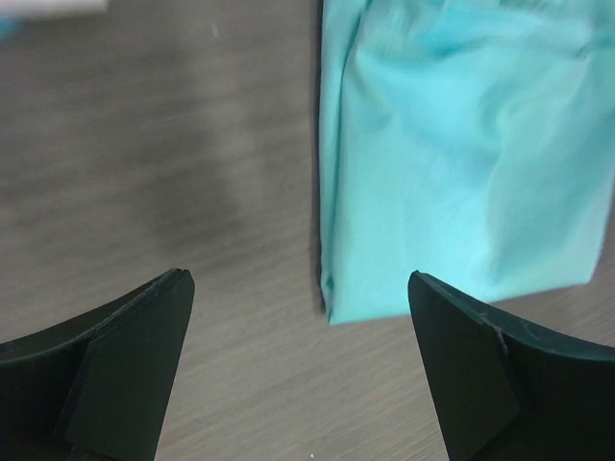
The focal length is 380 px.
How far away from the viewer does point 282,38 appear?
19.5cm

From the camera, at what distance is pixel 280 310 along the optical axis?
22.3cm

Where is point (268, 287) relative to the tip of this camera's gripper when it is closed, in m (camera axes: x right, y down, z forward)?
(-0.020, 0.014, 0.069)

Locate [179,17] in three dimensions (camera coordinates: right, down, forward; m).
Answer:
(-0.061, -0.102, 0.177)

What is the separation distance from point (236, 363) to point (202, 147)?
0.404 feet

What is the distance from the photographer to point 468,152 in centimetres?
23.2

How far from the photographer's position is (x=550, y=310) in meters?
0.302

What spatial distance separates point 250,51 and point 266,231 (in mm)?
94

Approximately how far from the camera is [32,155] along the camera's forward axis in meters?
0.168

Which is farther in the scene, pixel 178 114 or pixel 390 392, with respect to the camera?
pixel 390 392

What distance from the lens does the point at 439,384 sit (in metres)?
0.116

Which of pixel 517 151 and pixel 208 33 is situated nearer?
pixel 208 33

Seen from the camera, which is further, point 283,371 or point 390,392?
point 390,392

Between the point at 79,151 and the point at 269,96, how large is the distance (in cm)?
9.6

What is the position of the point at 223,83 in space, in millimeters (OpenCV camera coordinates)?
(-43, -76, 190)

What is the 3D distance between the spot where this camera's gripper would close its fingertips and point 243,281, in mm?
72

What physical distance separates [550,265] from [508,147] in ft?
0.326

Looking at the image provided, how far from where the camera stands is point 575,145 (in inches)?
10.16

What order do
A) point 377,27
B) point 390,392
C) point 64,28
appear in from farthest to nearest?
point 390,392 → point 377,27 → point 64,28

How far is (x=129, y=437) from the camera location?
0.096m

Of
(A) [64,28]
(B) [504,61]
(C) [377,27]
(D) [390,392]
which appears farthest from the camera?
(D) [390,392]

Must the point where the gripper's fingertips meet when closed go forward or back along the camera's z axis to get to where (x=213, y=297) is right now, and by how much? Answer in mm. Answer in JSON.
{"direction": "forward", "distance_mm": 59}

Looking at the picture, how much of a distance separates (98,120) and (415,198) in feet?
0.568

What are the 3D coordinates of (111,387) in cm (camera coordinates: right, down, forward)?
(-4.6, 3.6, 8.7)

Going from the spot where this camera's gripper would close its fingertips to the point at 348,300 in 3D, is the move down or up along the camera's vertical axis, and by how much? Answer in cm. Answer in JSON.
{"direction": "down", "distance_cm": 2.2}

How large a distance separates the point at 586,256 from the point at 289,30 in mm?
268

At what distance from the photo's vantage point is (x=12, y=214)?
0.170 meters
